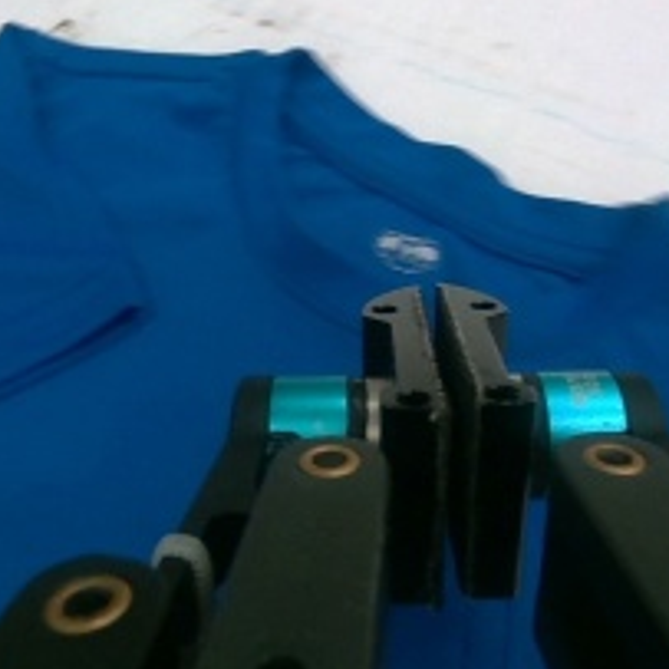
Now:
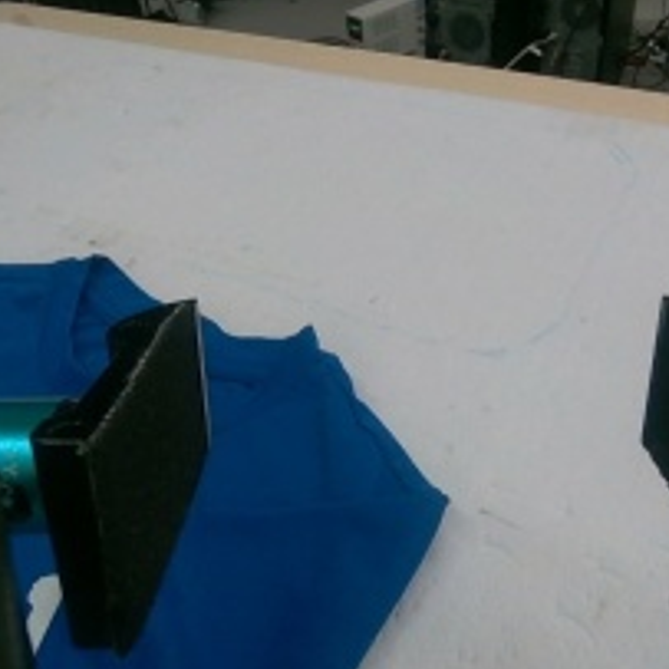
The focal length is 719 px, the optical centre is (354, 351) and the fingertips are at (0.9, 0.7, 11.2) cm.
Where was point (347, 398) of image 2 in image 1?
out of view
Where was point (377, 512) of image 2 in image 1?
out of view
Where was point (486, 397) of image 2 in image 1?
out of view
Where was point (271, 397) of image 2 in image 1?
[620, 305]
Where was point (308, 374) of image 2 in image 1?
out of view
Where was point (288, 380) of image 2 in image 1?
[645, 283]
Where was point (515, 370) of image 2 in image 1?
out of view
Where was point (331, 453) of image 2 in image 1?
out of view
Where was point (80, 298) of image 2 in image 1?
[280, 117]
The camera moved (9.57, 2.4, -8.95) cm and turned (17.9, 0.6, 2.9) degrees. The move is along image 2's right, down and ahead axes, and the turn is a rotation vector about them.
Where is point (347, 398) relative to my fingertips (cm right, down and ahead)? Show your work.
Same point in image 1: out of view, so can't triangulate
Depth ≈ 25.3 cm
Right of the camera = (x − centre x) × depth ÷ focal length = (347 − 354) × 25.3 ÷ 719 = -0.2 cm
Down from the camera = (y − centre y) × depth ÷ focal length = (398 − 351) × 25.3 ÷ 719 = 1.7 cm
Offset = (right, down, depth) − fingertips = (-0.2, 1.7, 25.3) − (0.9, 0.7, 11.2) = (-1.1, 1.0, 14.1) cm
Between the fingers? no
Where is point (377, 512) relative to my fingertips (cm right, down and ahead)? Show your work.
Same point in image 1: out of view, so can't triangulate
Depth ≈ 22.3 cm
Right of the camera = (x − centre x) × depth ÷ focal length = (377 − 354) × 22.3 ÷ 719 = 0.7 cm
Down from the camera = (y − centre y) × depth ÷ focal length = (512 − 351) × 22.3 ÷ 719 = 5.0 cm
Offset = (right, down, depth) − fingertips = (0.7, 5.0, 22.3) − (0.9, 0.7, 11.2) = (-0.2, 4.3, 11.1) cm
Between the fingers? no
